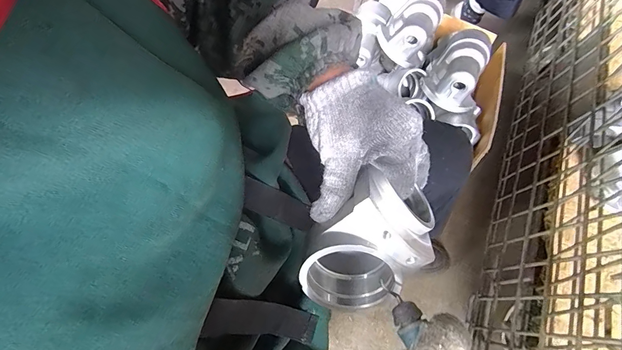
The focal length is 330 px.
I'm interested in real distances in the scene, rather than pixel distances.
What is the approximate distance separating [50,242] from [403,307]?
196 millimetres

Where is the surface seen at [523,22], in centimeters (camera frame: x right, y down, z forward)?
(78.7, -56.5, 124.1)

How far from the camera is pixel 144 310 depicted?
0.610 ft

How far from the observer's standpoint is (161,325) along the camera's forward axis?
7.71 inches

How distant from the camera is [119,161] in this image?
0.163m

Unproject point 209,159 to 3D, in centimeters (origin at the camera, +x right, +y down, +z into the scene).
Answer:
(-6.0, -0.9, 19.8)

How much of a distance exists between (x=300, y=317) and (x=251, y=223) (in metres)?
0.120

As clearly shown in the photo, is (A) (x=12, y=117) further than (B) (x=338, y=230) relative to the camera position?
No

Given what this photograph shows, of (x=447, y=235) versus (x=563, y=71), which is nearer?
(x=563, y=71)

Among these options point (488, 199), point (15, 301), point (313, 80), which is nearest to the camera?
point (15, 301)

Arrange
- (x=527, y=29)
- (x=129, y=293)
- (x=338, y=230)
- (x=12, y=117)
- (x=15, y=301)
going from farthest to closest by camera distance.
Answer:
1. (x=527, y=29)
2. (x=338, y=230)
3. (x=129, y=293)
4. (x=15, y=301)
5. (x=12, y=117)

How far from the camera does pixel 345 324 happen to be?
0.777m

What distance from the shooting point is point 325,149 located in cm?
24.6

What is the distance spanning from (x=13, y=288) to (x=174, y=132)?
0.095 meters

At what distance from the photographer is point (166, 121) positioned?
165mm

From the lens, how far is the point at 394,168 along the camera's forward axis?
9.19 inches

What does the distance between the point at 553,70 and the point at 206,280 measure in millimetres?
856

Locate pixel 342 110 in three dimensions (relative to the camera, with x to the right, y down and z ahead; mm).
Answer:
(22, -46, 240)

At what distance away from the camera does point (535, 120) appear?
0.716m

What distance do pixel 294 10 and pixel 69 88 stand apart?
0.186 meters

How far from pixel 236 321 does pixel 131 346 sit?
139 millimetres

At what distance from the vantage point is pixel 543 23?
3.013 ft

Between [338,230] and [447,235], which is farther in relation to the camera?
[447,235]
